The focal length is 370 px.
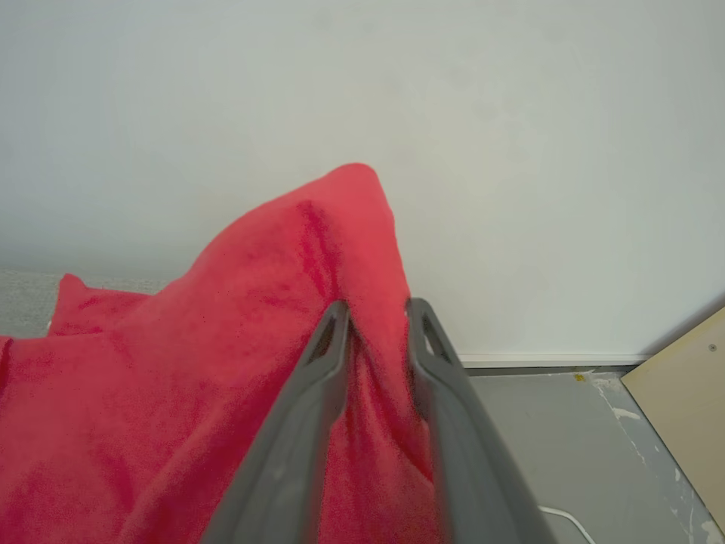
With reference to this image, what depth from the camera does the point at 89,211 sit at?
316 millimetres

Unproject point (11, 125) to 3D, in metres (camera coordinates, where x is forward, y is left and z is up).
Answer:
(0.257, 0.239, 0.100)

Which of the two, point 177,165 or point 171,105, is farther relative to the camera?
point 177,165

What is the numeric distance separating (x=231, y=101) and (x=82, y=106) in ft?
0.320

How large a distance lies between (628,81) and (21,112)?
0.494 metres

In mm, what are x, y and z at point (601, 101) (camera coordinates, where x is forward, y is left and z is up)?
(336, -231, 165)

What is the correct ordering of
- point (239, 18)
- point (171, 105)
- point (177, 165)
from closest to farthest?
point (239, 18), point (171, 105), point (177, 165)

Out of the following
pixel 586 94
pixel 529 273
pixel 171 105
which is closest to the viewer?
pixel 171 105

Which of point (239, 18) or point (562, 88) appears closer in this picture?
point (239, 18)

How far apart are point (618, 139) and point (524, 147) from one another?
115 millimetres

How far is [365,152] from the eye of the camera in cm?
32.9

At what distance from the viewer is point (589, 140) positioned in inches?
14.42

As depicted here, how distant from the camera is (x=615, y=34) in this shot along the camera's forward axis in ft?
0.962

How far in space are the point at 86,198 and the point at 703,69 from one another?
0.582 metres

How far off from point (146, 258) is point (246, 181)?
12.9 cm

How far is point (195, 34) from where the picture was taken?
0.242m

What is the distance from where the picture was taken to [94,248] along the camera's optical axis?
1.126 feet

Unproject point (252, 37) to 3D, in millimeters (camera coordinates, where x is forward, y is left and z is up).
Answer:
(249, 73, 157)

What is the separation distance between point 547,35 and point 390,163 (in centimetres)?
16.5

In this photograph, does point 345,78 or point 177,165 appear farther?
point 177,165

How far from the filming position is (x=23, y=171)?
0.921ft

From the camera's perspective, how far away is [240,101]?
10.92 inches

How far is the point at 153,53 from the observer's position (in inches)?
9.61
